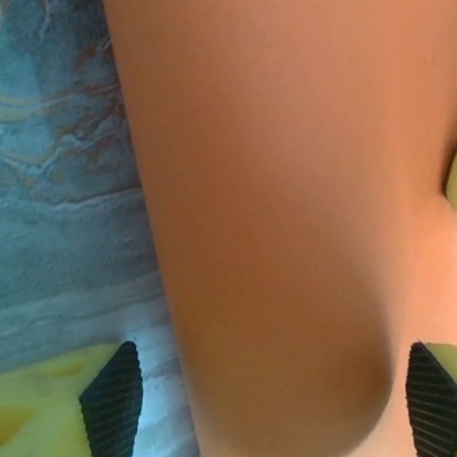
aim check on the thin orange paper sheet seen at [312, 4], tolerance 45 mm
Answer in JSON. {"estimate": false}
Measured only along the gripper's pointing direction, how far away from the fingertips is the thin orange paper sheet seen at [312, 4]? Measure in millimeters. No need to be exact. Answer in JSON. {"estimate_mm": 10}
